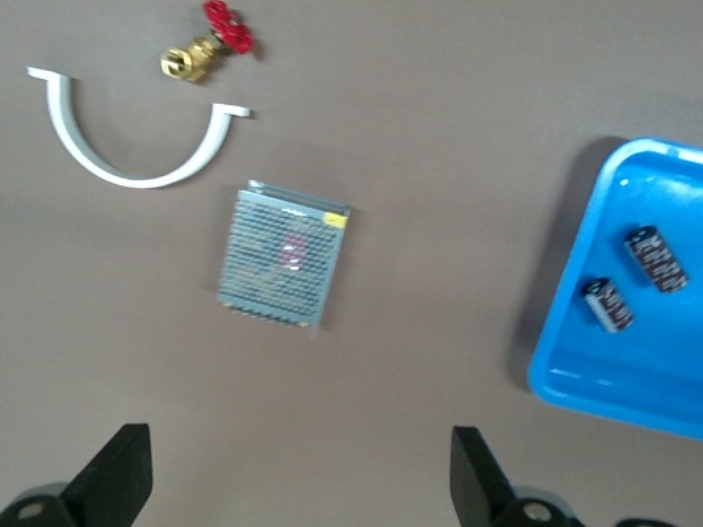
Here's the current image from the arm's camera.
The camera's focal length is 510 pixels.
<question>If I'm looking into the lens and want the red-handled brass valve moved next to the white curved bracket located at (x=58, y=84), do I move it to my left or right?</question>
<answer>right</answer>
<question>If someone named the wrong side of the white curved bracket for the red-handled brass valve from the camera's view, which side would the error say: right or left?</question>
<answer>left</answer>
